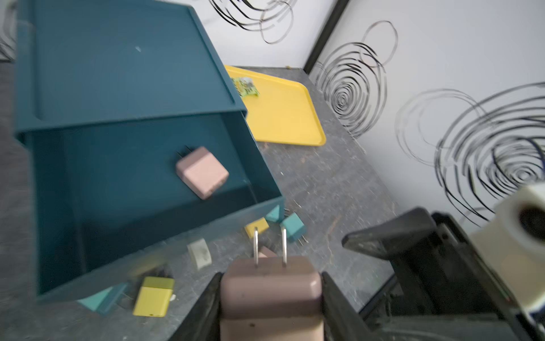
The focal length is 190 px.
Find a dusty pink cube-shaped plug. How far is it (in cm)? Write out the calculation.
Pixel: (199, 169)
Edges: (186, 155), (216, 189)
Apparent size = sqrt((216 - 186)**2 + (189 - 155)**2) = 45 px
True size ~ 4.9 cm
Distance from the camera = focal length * true size / apparent size = 190 * 4.9 / 45 = 20.7 cm
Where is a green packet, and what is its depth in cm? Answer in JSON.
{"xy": [247, 89], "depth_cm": 58.1}
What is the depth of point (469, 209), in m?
0.510
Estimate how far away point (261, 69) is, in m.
0.703
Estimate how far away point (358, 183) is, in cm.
57.2
